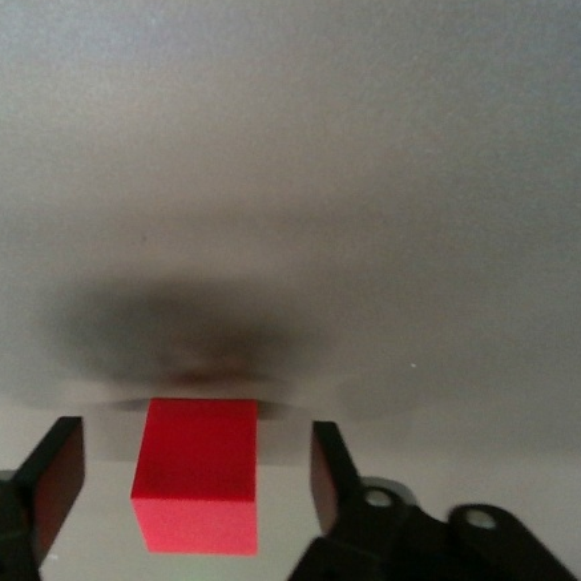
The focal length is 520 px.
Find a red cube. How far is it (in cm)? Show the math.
Pixel: (200, 476)
Endpoints: (194, 399), (194, 553)
Size in the image = 553 - 399 = 154 px
Actual size: about 4.2 cm
Depth = focal length * actual size / size in the image = 520 * 4.2 / 154 = 14.2 cm
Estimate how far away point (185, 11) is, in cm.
9.1
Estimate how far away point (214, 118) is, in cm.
10.3
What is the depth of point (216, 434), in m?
0.14
